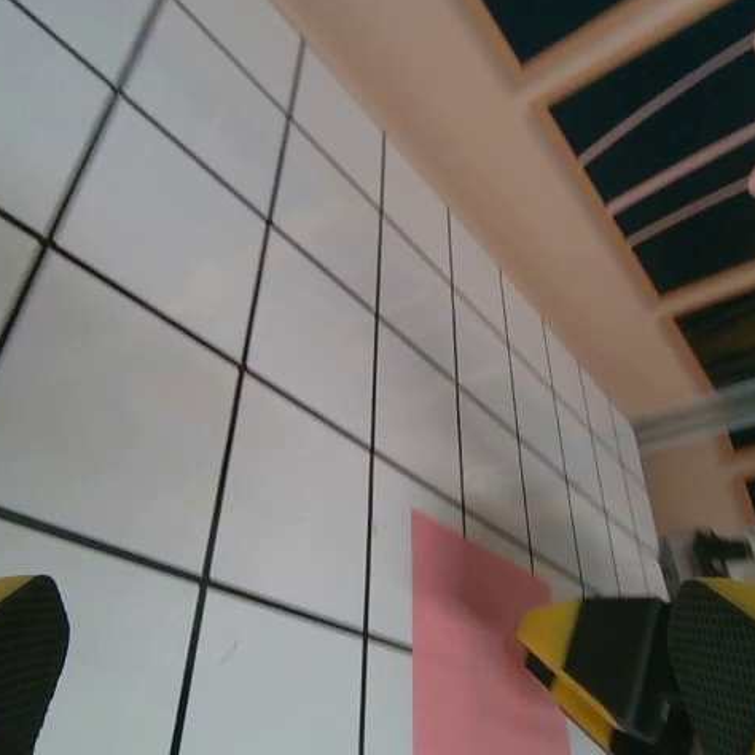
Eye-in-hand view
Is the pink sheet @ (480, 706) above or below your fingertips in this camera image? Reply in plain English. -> In the camera image, the pink sheet @ (480, 706) is below the fingertips.
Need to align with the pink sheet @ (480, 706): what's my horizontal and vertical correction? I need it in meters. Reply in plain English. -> It needs 0.068 m to the right and 0.258 m down.
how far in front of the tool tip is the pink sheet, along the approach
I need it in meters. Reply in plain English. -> Approx. 0.170 m.
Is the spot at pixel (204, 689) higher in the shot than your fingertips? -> No.
